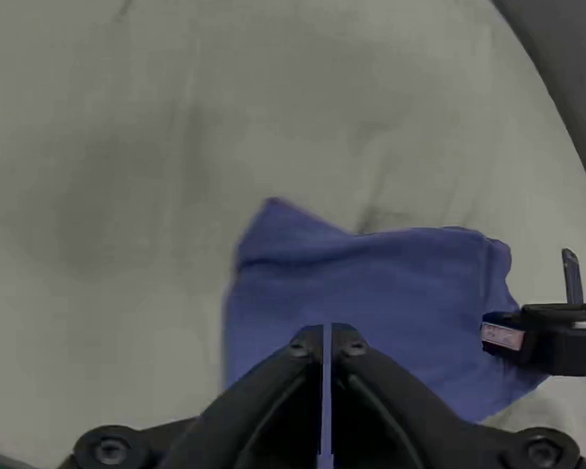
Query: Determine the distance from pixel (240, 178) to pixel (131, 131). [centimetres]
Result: approximately 8.4 cm
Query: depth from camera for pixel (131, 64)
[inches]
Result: approximately 7.5 in
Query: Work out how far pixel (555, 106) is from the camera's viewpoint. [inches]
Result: approximately 28.8 in
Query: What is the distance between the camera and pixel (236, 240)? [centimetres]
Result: approximately 19.6 cm
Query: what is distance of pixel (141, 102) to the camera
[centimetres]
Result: approximately 19.0 cm
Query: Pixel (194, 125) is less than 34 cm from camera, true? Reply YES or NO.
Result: YES
